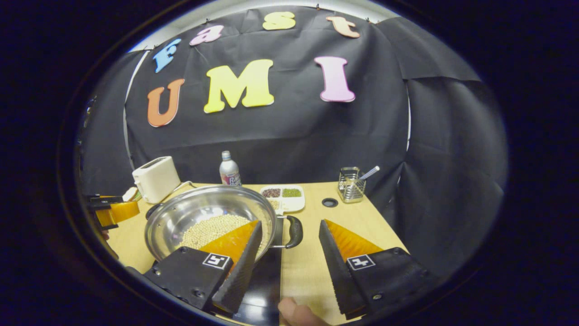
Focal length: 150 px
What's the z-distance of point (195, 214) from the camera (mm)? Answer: 276 mm
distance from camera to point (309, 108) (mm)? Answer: 621 mm
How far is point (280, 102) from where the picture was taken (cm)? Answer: 62.0 cm
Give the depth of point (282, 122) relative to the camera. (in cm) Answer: 65.0 cm
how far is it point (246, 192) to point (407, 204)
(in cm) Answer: 82.7 cm
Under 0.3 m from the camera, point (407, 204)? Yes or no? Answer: no
